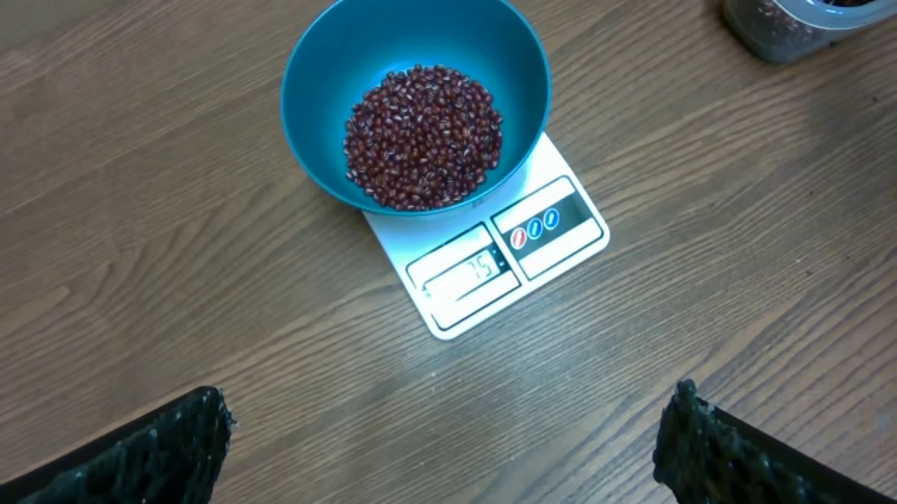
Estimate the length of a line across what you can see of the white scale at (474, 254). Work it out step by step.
Real span ≈ 15.1 cm
Edges: (401, 280), (576, 180)
Apparent span = √((576 - 401)² + (280 - 180)²) = 202 px
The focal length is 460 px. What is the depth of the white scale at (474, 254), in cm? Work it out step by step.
Distance from the camera = focal length · real span / apparent span = 460 · 15.1 / 202 = 34.4 cm
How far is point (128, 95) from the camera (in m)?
0.41
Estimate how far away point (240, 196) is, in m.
0.38
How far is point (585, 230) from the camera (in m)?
0.34
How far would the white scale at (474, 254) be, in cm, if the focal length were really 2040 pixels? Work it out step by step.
Distance from the camera = focal length · real span / apparent span = 2040 · 15.1 / 202 = 152.5 cm
